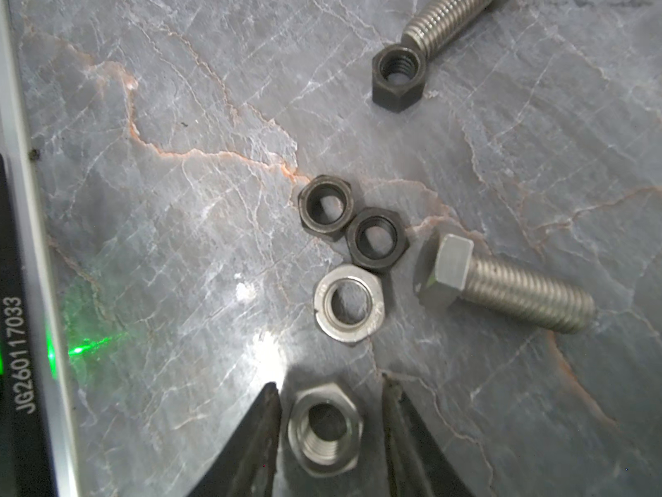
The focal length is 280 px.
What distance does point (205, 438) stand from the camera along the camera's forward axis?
105 mm

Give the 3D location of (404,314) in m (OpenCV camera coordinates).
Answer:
(0.027, 0.022, 0.104)

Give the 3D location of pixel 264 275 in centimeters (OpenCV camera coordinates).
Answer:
(-2.7, 1.0, 11.3)

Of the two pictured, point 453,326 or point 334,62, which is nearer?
point 453,326

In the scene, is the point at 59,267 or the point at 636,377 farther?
the point at 59,267

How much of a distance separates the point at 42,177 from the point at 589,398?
9.50 inches

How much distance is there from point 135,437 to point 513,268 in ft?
0.485

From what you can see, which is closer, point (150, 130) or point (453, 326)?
point (453, 326)

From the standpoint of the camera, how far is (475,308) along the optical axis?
10.1 cm

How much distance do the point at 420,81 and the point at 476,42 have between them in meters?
0.038

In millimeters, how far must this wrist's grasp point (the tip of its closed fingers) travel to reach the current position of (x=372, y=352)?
22

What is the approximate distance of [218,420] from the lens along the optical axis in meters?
0.106

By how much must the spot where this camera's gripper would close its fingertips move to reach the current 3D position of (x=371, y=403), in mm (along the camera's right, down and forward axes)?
(16, 4, 5)

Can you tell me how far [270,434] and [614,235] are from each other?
131 mm

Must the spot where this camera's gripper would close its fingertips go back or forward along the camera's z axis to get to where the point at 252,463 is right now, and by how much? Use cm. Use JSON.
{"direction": "back", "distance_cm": 3.0}

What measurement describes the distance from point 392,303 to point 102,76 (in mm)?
178

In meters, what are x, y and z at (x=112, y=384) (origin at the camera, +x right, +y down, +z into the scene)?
(-0.088, 0.051, 0.113)

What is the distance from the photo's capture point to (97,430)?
111 millimetres

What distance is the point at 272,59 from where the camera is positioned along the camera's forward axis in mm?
130

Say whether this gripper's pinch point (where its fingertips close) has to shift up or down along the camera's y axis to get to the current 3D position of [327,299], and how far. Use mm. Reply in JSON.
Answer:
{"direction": "up", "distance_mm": 31}

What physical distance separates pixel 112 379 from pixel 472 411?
136 mm

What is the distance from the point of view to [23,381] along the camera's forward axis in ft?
0.360

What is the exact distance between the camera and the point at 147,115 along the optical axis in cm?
13.3

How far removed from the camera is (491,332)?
99 millimetres

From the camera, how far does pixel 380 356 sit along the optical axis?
10.3cm
